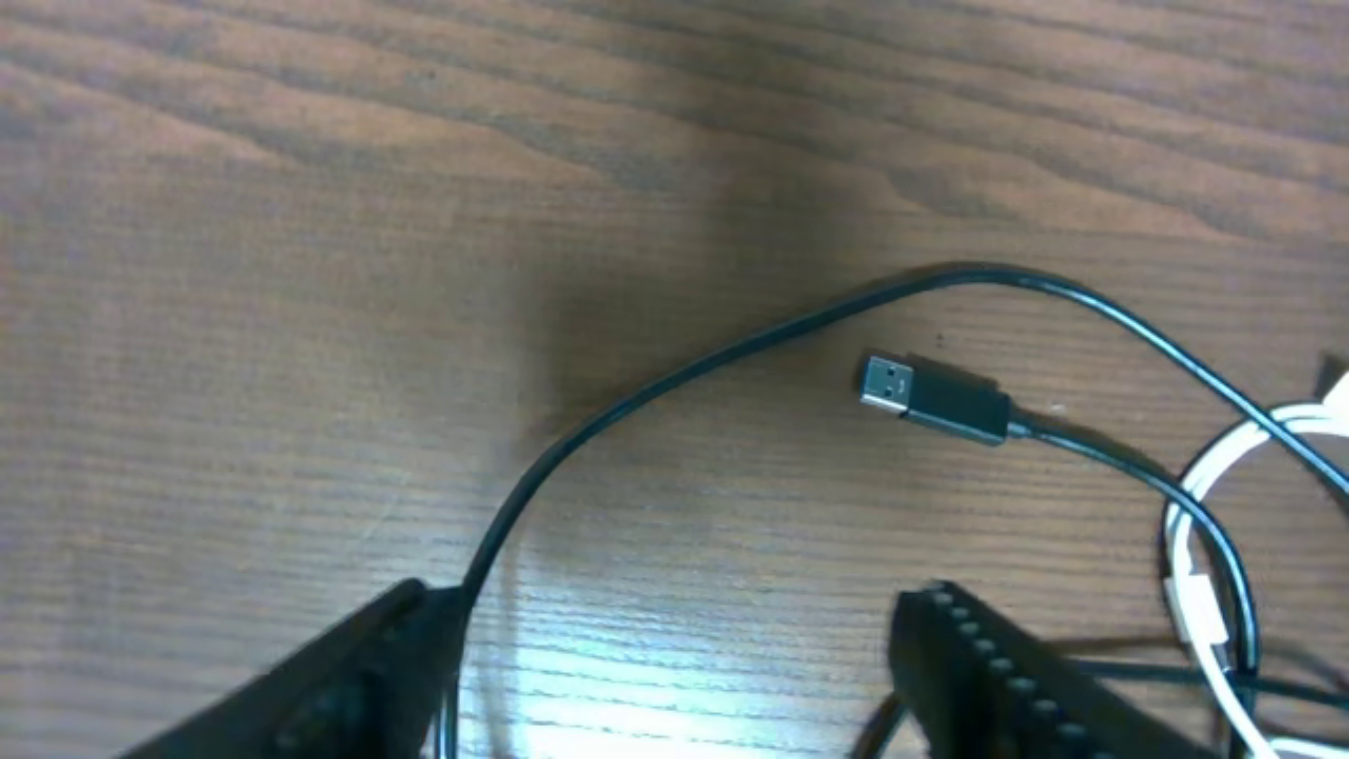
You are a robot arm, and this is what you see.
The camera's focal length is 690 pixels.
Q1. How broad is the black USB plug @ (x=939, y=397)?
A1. 1.6cm

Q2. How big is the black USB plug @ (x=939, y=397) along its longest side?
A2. 4.2cm

